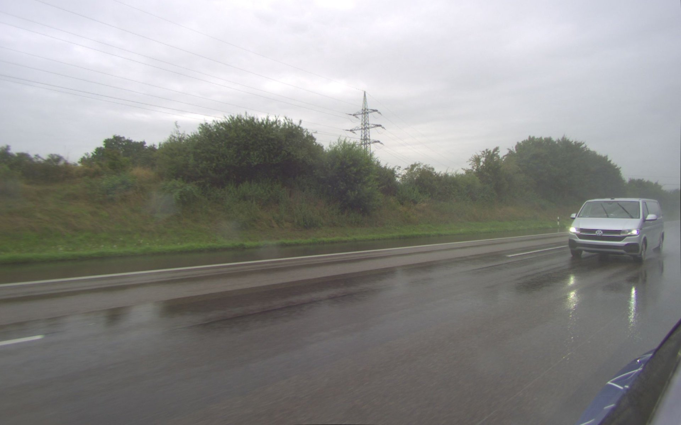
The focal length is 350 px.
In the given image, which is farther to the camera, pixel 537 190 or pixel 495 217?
pixel 537 190

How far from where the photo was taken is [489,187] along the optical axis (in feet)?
131

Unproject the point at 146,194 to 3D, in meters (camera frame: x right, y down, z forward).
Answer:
(-9.28, -0.63, 17.25)

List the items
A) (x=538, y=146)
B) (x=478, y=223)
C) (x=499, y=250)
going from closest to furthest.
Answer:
(x=499, y=250) → (x=478, y=223) → (x=538, y=146)

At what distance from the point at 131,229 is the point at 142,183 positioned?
4.49m

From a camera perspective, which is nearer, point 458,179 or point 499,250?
point 499,250

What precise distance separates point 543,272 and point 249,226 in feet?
43.1

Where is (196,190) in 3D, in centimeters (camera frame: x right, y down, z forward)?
(-742, -92, 1874)

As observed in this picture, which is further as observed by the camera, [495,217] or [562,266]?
[495,217]

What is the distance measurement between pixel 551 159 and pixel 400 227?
4045 cm

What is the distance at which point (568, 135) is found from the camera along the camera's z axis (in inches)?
2340

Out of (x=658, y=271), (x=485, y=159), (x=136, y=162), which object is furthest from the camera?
(x=485, y=159)

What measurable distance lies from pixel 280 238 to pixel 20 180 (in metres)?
11.2

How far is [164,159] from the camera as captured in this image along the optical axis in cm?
1933

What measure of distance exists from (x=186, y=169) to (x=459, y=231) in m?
17.6

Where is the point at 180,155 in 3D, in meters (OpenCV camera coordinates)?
(-8.60, -2.83, 19.45)

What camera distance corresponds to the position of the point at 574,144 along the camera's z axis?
193 ft

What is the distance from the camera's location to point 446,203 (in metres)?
30.6

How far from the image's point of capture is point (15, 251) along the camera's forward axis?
35.6 feet

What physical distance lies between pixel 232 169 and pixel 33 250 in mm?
10544

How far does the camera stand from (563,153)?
55.2 meters

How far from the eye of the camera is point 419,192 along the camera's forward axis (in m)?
30.9

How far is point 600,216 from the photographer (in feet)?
37.1
